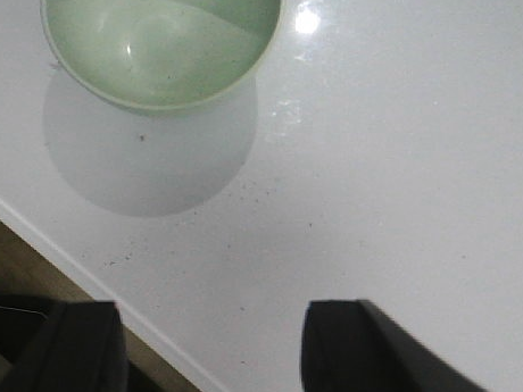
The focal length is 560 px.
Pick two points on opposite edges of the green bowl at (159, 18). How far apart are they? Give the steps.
Actual size ≈ 12.8 cm
Edges: (43, 21), (276, 21)
Size in pixels = 276 - 43 = 233 px
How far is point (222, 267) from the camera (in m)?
0.335
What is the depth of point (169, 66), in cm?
37.1
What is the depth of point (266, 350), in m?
0.323
